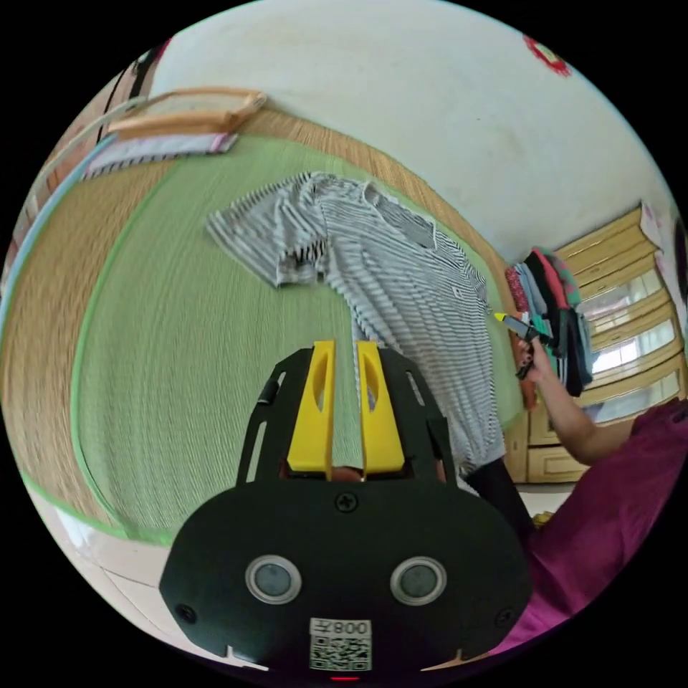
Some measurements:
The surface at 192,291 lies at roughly 24.6 cm from the camera.
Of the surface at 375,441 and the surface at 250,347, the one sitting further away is the surface at 250,347.
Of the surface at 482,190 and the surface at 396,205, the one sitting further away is the surface at 482,190.
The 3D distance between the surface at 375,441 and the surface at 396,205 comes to 78.3 cm.
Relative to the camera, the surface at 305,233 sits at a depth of 36.5 cm.
